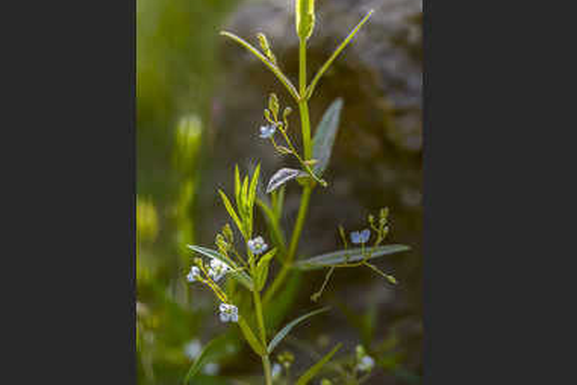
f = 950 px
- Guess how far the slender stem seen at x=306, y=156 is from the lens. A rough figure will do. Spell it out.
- Twenty-seven centimetres.
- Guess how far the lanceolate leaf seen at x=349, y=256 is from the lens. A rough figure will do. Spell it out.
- Twenty-eight centimetres.
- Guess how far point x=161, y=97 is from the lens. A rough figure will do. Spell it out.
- Thirty-four centimetres.
